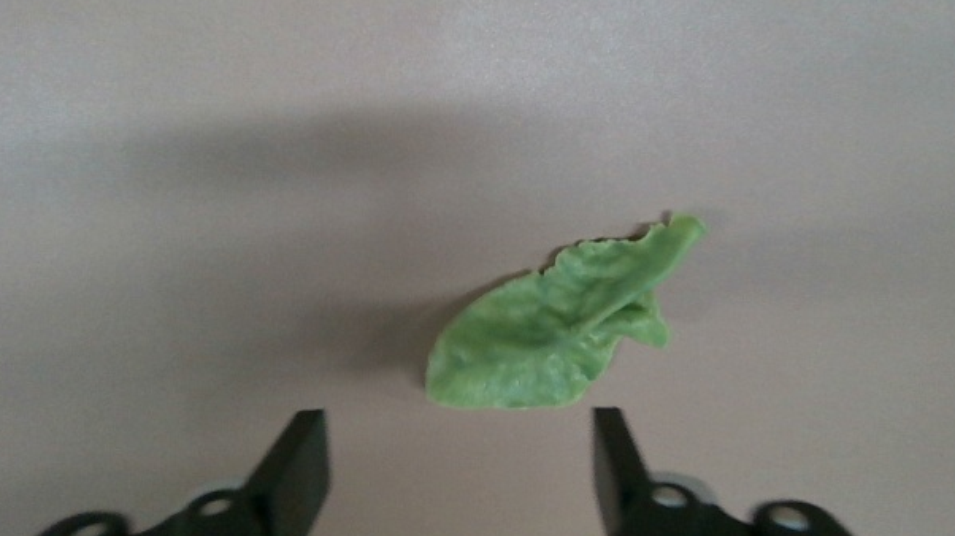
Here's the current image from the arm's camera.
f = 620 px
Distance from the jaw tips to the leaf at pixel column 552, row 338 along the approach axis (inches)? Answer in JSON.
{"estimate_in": 5}
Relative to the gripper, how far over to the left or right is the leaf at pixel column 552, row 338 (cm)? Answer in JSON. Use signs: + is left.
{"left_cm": -4}
